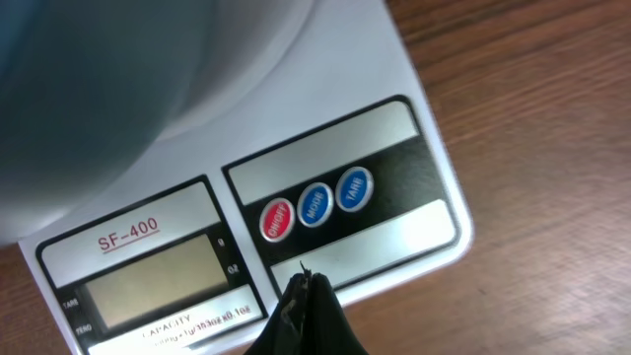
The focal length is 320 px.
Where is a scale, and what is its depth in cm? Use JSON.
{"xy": [310, 181], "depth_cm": 11.1}
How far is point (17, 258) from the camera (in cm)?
13.7
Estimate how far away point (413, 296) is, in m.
0.127
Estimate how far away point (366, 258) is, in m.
0.113
